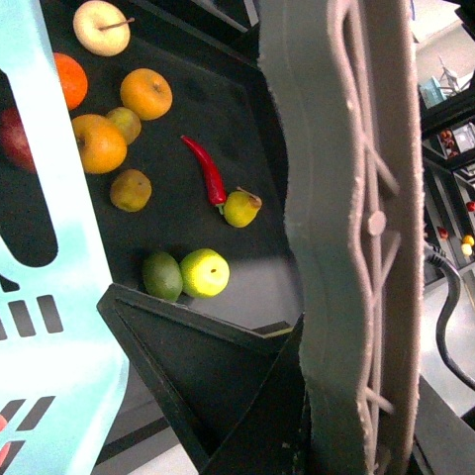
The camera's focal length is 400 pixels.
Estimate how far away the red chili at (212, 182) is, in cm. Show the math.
Physical size ≈ 13.0 cm
Edge pixels: (194, 141), (222, 205)
Size in pixels = √((222 - 194)² + (205 - 141)²) = 70 px
Depth = focal length · physical size / size in pixels = 400 · 13.0 / 70 = 74.3 cm
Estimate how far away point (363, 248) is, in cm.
6.4
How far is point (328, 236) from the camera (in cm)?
6.3
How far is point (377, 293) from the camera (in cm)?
6.5
